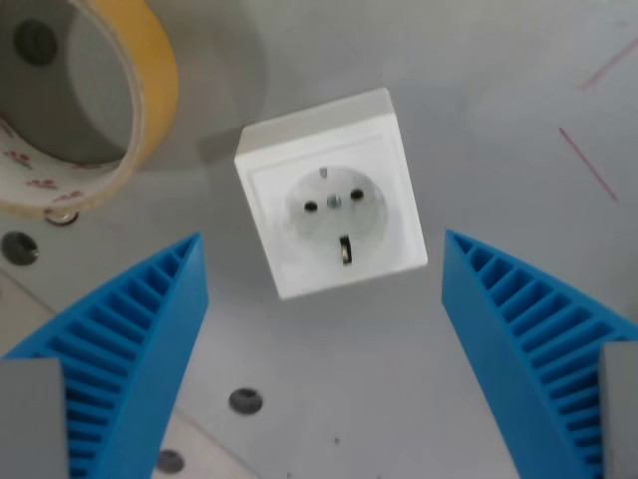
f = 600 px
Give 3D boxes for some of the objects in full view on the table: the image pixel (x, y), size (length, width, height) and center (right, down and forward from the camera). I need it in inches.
1. white power socket: [328, 190]; [2.5, 2.4, 2.0]; [0.2, -0.8, 9.8] in

